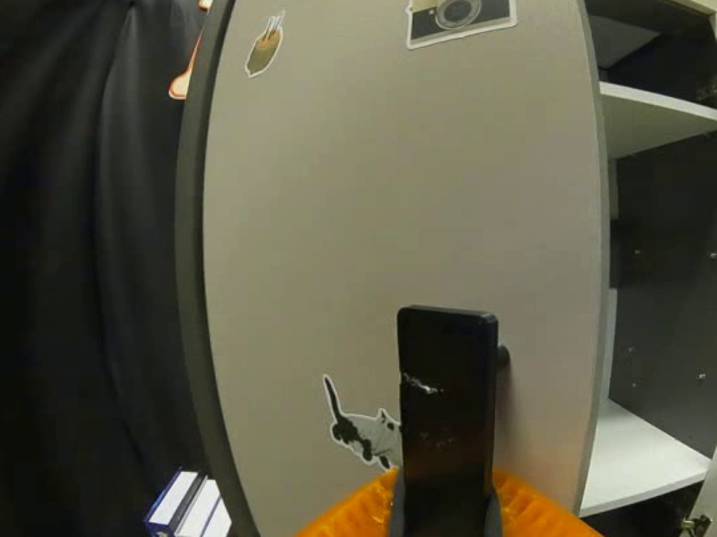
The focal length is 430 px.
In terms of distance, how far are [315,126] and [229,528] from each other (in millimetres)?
540

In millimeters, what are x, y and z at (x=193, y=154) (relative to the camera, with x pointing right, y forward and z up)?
(-109, 254, 83)

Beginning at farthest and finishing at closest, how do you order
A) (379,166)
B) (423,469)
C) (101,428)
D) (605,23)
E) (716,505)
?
(101,428)
(605,23)
(716,505)
(379,166)
(423,469)

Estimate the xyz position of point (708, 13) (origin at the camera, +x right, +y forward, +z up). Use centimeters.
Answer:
(34.2, 25.2, 32.2)

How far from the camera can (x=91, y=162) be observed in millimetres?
675

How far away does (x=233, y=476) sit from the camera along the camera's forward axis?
0.265m

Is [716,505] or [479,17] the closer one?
[479,17]

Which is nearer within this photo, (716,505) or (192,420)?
(716,505)

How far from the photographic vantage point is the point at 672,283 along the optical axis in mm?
410

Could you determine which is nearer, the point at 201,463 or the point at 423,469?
the point at 423,469

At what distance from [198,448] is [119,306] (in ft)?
1.110

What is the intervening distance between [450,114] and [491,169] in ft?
0.091

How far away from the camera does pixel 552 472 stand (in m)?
0.114

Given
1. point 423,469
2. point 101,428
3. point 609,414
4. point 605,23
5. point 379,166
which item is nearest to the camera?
point 423,469

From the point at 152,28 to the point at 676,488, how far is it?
1.224 meters

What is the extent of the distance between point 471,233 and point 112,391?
2.695ft

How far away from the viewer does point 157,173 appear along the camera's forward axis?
69.9 cm

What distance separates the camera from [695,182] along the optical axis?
35.7 cm

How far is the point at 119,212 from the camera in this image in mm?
696

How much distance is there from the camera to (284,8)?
7.67 inches

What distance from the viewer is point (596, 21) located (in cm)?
36.8

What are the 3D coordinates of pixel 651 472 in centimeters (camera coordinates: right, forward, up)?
(31.0, 33.3, -25.7)

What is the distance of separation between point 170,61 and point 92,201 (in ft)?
1.094
